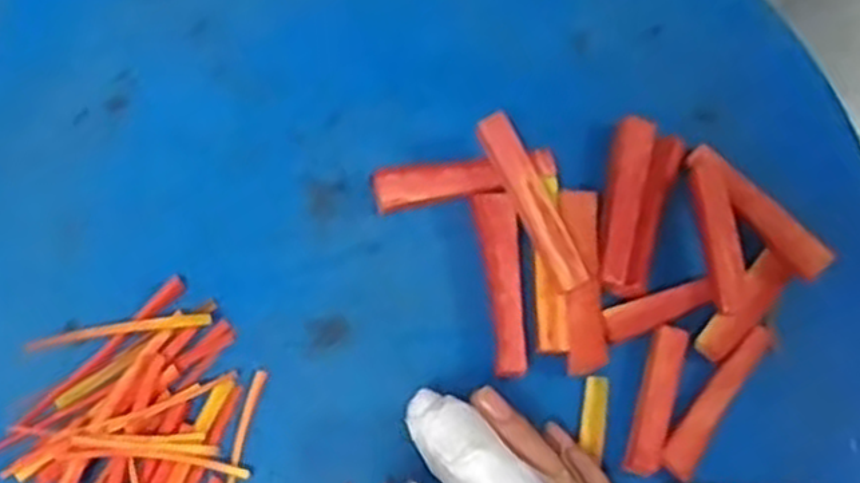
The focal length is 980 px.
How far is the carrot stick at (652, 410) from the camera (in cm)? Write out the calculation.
Edge pixels: (673, 326), (639, 475)
True size ≈ 6.0 cm
Size in pixels = √((673 − 639)² + (475 − 326)²) = 153 px
Depth = focal length × true size / size in pixels = 980 × 6.0 / 153 = 38.4 cm
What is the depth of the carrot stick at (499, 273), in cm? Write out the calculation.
Edge pixels: (491, 192), (518, 376)
True size ≈ 7.3 cm
Size in pixels = √((518 − 491)² + (376 − 192)²) = 186 px
Depth = focal length × true size / size in pixels = 980 × 7.3 / 186 = 38.5 cm
